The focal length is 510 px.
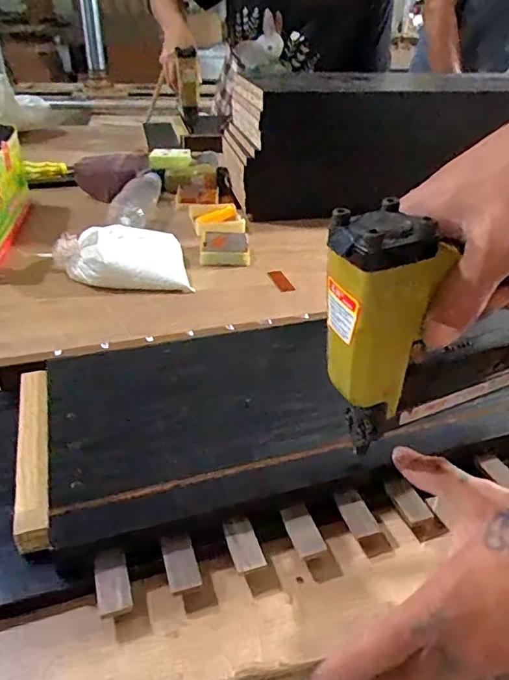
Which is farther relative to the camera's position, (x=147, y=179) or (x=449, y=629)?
(x=147, y=179)

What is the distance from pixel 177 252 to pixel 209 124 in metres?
0.610

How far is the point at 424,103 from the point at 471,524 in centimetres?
62.6

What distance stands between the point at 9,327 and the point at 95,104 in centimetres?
202.5

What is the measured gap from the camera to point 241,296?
57.4 cm

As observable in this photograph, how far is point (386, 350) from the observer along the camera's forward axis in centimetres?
25.4

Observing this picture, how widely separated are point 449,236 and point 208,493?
0.192 meters

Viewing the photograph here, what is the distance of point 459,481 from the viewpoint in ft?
0.937

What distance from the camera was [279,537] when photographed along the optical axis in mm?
310

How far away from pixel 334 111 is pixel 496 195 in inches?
19.83

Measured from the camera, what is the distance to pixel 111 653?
255mm

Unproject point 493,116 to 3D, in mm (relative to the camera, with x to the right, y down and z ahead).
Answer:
(352, -329, 748)

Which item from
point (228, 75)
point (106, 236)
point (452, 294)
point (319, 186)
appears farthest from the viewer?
point (228, 75)

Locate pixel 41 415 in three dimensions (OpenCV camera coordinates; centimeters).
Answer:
(-14.6, 5.2, 34.9)

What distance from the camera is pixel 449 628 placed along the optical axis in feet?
0.811

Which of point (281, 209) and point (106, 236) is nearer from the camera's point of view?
point (106, 236)

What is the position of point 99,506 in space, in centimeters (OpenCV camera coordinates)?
(-8.8, 9.4, 28.7)

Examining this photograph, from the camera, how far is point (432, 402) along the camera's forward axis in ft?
0.990

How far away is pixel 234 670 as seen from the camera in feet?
0.821

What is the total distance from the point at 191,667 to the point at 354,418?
0.157 m

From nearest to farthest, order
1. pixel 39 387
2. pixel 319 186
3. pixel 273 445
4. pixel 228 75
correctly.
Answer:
pixel 273 445, pixel 39 387, pixel 319 186, pixel 228 75

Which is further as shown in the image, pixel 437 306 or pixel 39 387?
pixel 39 387

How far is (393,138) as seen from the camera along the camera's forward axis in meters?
0.714
